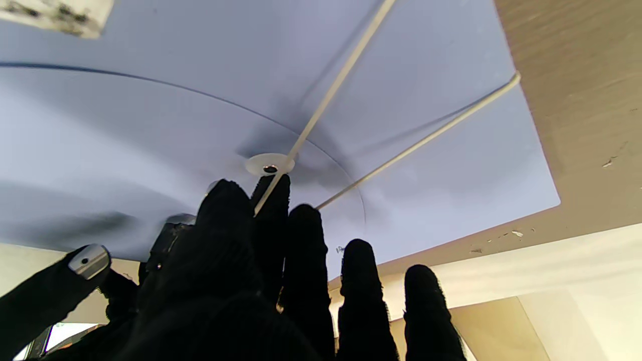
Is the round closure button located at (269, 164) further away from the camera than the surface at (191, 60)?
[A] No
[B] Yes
[B] Yes
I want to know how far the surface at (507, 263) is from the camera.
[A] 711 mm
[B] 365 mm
[B] 365 mm
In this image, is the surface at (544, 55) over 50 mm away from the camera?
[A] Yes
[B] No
[A] Yes
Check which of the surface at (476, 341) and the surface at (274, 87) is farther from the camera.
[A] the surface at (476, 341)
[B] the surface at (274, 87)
[A] the surface at (476, 341)
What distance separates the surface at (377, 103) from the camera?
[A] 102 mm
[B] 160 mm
[A] 102 mm
